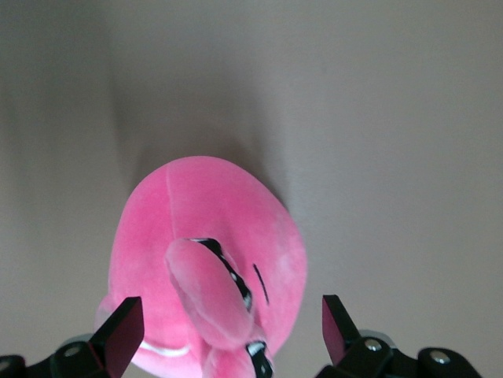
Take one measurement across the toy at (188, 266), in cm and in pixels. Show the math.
Actual size ~ 15.7 cm
Opposite edges: (113, 248), (302, 295)
Apparent size = sqrt((302 - 113)**2 + (295 - 248)**2) = 195 px
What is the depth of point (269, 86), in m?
0.302
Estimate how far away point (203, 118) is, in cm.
30.5
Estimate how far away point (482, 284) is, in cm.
32.8
